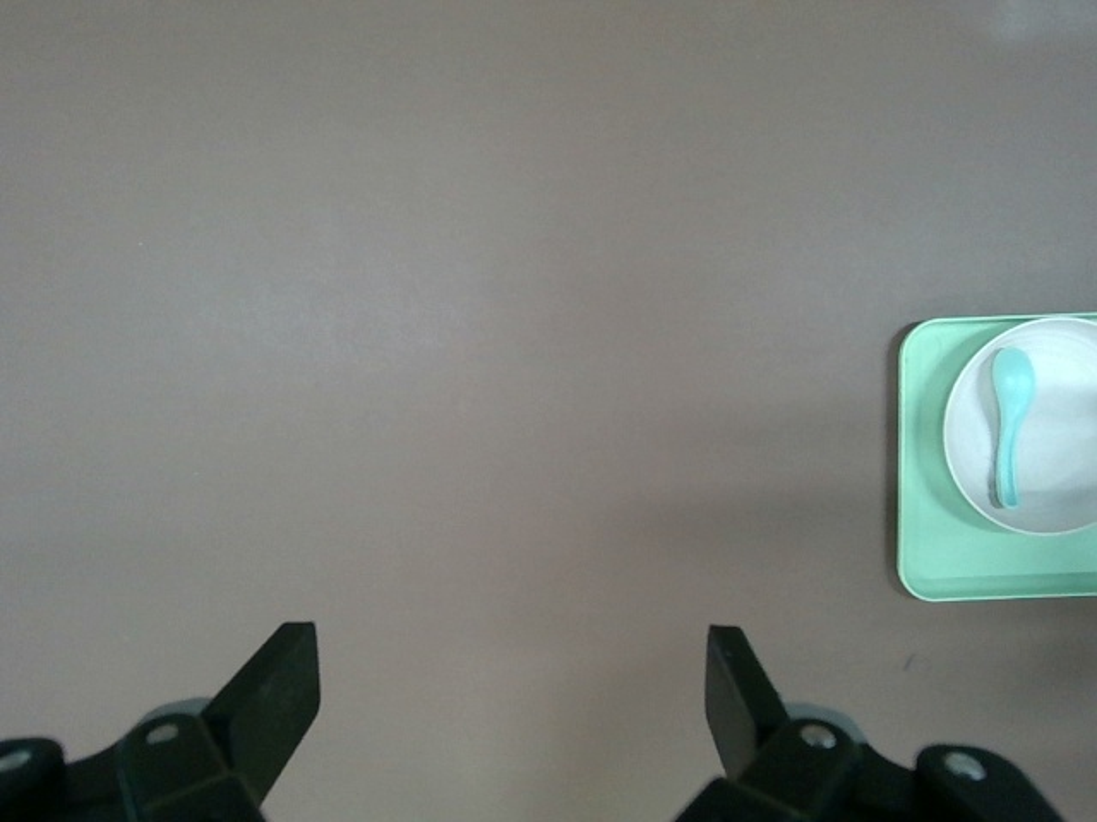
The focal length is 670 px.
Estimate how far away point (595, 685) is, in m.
0.630
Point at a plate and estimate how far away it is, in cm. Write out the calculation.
Pixel: (1056, 440)
Edges: (1019, 326), (1019, 531)
Span in pixels = 531 − 326 = 205 px
Physical span ≈ 18.6 cm
Distance = focal length × physical span ÷ span in pixels = 670 × 18.6 ÷ 205 = 60.8 cm
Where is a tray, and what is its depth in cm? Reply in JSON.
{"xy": [957, 555], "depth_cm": 61.5}
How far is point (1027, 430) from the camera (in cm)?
60.0
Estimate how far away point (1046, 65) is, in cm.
58.0
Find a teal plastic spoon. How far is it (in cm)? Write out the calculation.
Pixel: (1012, 372)
Edges: (1013, 348), (1013, 507)
Span in pixels = 507 − 348 = 159 px
Physical span ≈ 14.5 cm
Distance = focal length × physical span ÷ span in pixels = 670 × 14.5 ÷ 159 = 61.1 cm
